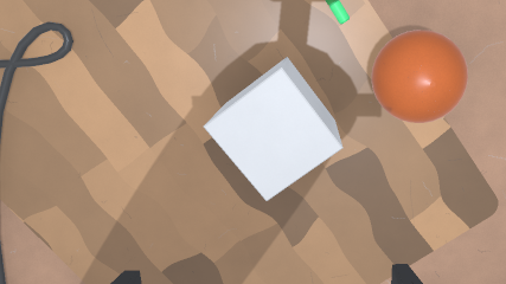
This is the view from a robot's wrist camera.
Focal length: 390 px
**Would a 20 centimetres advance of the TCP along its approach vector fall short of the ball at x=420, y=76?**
no

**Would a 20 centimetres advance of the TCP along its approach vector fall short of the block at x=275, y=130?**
no

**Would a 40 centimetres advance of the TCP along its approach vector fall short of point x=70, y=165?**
no

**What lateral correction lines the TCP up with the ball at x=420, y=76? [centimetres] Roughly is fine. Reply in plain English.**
Compared with the fingertips, the ball at x=420, y=76 sits off to the side by 7 centimetres right.

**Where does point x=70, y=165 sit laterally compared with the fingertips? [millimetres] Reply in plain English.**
Laterally, point x=70, y=165 lies away from the gripper tips by 159 millimetres left.

